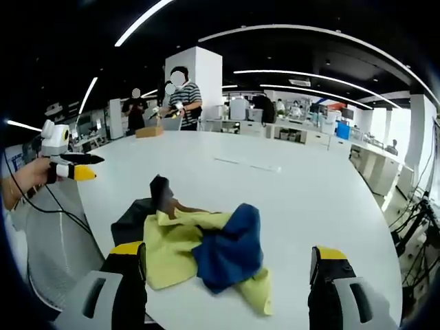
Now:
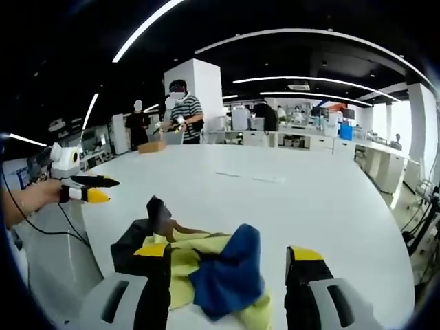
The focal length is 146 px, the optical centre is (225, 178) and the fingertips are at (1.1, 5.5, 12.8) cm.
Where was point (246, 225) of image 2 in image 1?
[245, 204]
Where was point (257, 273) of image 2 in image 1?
[257, 247]
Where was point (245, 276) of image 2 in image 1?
[245, 249]
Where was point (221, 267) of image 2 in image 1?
[222, 241]
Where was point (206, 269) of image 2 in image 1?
[208, 244]
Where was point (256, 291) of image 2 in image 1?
[256, 264]
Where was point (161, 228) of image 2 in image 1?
[164, 206]
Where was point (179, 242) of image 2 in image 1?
[182, 218]
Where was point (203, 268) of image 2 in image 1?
[206, 243]
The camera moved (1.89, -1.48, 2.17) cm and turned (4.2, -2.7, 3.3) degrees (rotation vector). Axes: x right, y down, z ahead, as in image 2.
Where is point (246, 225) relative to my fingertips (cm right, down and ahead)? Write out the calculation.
Same point in image 1: (245, 204)
Lens distortion: too large to triangulate
Estimated depth ≈ 23.9 cm
Right of the camera ≈ 3.5 cm
Down from the camera ≈ 8.1 cm
Offset = (right, down, depth) - fingertips = (3.5, 8.1, 23.9) - (1.1, 5.5, 12.8) = (2.4, 2.6, 11.1) cm
Would closing now pinch that exact spot? no
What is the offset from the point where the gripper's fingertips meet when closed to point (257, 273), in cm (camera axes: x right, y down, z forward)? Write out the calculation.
Same point in image 1: (257, 247)
Lens distortion: too large to triangulate
Estimated depth ≈ 15.3 cm
Right of the camera ≈ 4.0 cm
Down from the camera ≈ 12.1 cm
Offset = (right, down, depth) - fingertips = (4.0, 12.1, 15.3) - (1.1, 5.5, 12.8) = (2.9, 6.6, 2.5) cm
Would closing now pinch that exact spot? no
